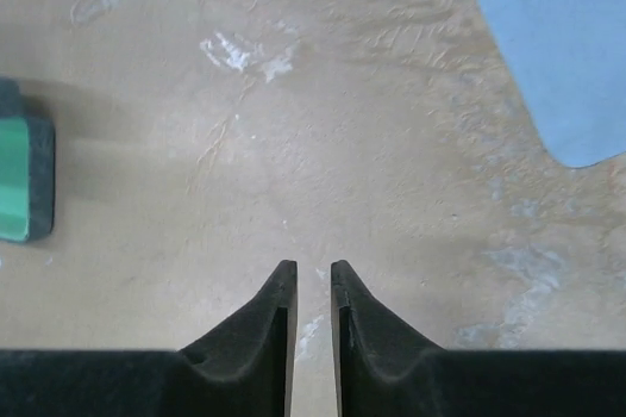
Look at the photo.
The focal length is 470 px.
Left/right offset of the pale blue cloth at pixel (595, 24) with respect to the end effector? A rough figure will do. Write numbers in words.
one hundred three millimetres to the right
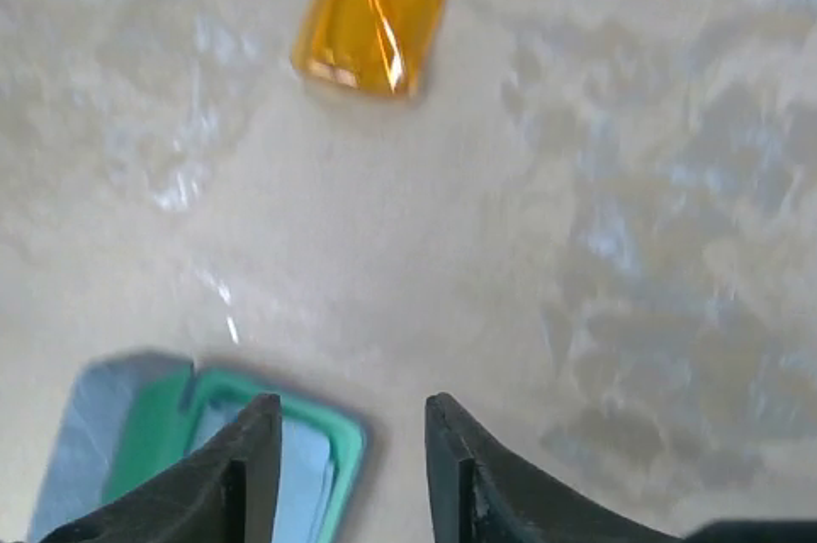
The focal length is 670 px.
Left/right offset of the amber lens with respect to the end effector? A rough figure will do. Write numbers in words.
six millimetres to the right
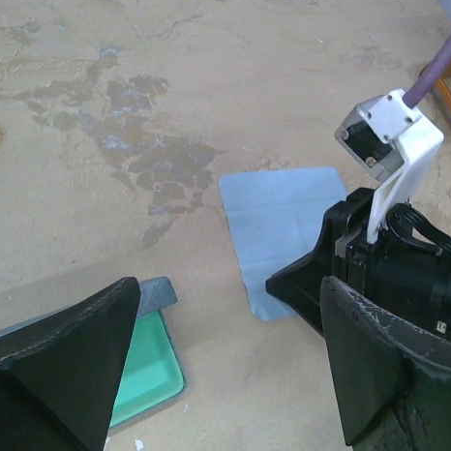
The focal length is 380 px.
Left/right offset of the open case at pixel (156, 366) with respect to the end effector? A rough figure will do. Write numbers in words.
sixty millimetres to the left
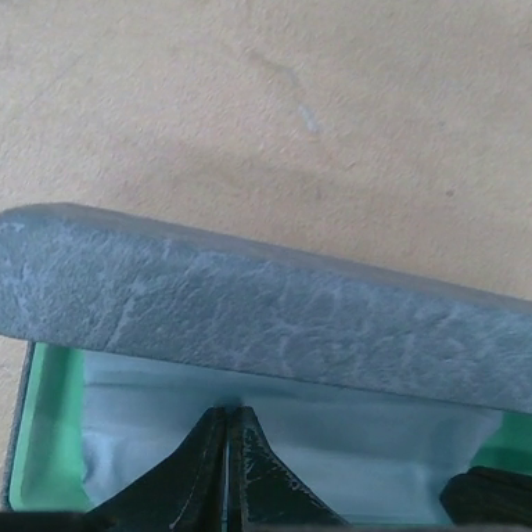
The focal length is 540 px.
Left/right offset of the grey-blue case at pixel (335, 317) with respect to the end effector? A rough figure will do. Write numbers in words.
nineteen millimetres to the right
